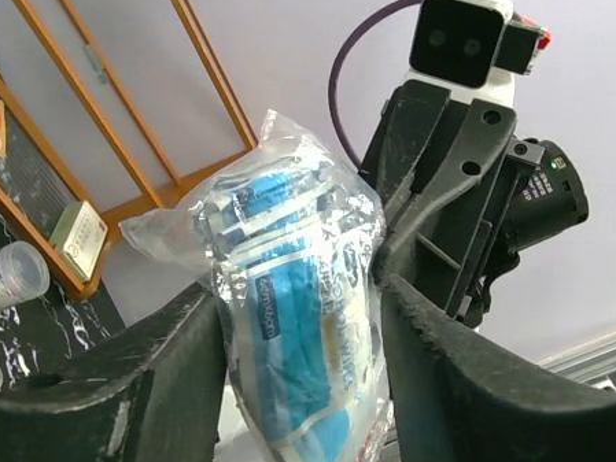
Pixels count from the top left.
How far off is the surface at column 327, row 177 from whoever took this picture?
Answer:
Roughly 15.2 cm.
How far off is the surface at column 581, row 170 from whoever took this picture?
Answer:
Roughly 82.1 cm.
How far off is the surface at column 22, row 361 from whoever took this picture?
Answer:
Roughly 56.0 cm.
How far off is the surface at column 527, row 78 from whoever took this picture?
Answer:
Roughly 79.5 cm.
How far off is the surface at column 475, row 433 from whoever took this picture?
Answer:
Roughly 6.2 cm.
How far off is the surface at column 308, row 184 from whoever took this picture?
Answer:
Roughly 14.7 cm.
